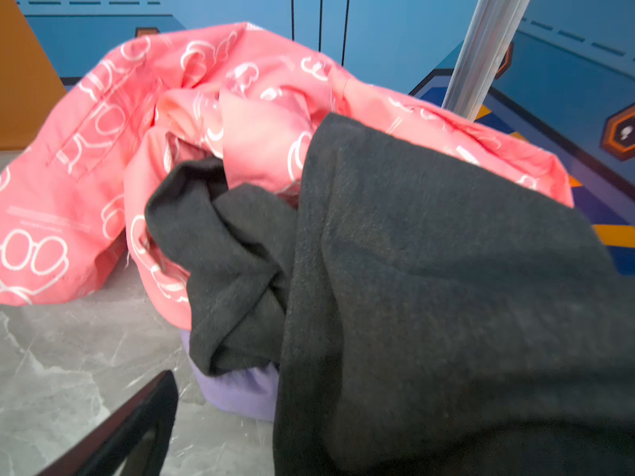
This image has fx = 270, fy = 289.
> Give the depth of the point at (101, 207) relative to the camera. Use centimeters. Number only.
20.6
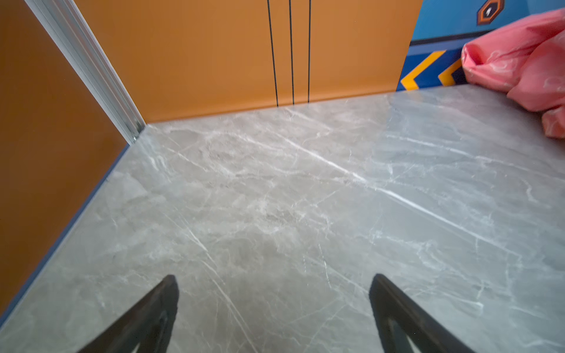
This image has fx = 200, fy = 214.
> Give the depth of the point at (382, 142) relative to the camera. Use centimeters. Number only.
31.6
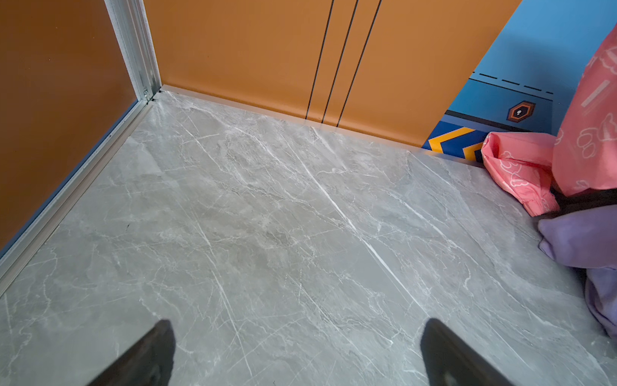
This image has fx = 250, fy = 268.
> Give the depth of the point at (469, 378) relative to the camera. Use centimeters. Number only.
7.2
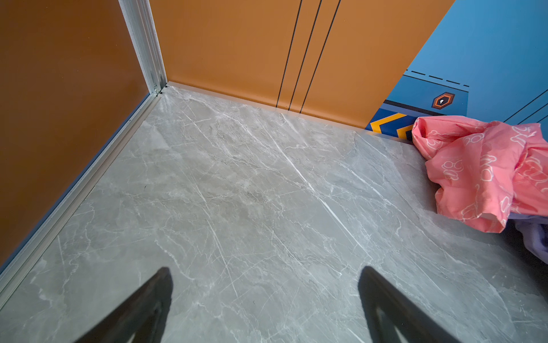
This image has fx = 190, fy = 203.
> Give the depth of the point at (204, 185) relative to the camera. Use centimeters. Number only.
36.4
